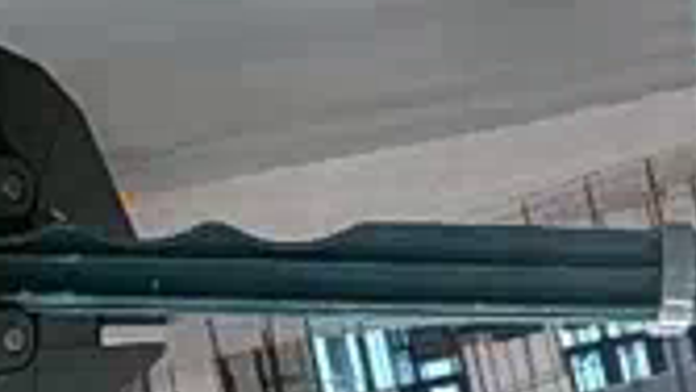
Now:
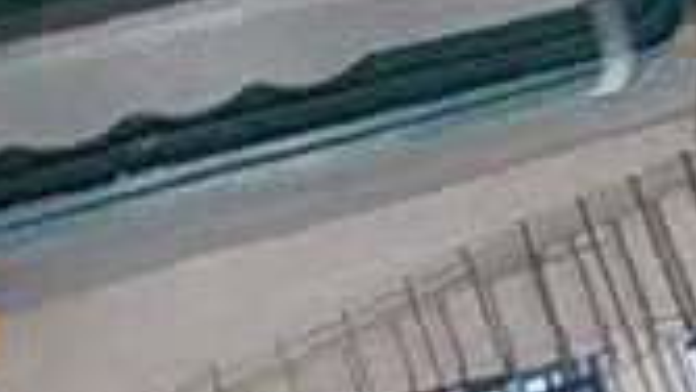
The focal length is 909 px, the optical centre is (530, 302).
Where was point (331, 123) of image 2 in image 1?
moved
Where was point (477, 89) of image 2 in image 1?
moved
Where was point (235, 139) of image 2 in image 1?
moved
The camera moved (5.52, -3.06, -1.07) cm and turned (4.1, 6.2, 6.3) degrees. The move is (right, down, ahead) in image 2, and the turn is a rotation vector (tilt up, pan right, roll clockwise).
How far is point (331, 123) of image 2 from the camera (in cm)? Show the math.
In image 1: it moved, so can't triangulate
Estimated depth ≈ 15.9 cm
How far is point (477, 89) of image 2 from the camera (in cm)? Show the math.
In image 1: it moved, so can't triangulate
Estimated depth ≈ 16.4 cm
